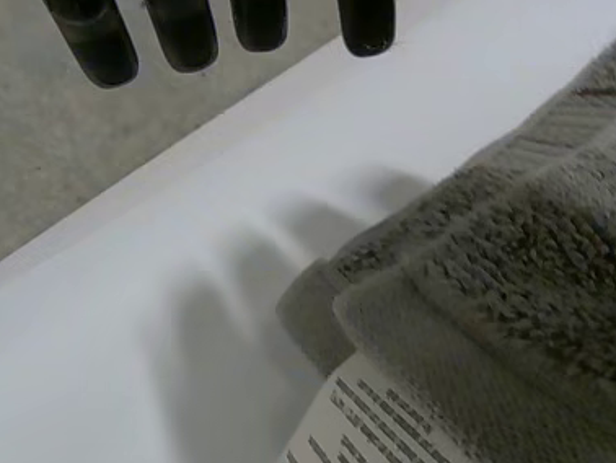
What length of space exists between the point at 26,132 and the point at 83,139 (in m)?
0.039

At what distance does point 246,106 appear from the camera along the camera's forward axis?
1.638 feet

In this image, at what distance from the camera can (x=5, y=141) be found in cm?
49.6

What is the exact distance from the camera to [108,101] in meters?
0.513

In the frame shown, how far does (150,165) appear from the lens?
19.99 inches

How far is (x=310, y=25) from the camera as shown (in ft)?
1.812

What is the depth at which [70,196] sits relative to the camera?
1.696ft

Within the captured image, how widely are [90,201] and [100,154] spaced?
0.038 meters

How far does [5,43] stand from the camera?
1.583 feet

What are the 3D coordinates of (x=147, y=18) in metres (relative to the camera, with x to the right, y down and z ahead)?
(-0.120, -0.161, 0.504)

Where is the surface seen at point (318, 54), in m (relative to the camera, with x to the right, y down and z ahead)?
(0.009, -0.144, 0.526)

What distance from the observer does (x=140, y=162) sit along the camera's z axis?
1.734ft

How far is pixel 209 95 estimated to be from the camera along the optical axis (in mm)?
536

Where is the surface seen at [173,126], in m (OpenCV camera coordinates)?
(-0.107, -0.084, 0.532)
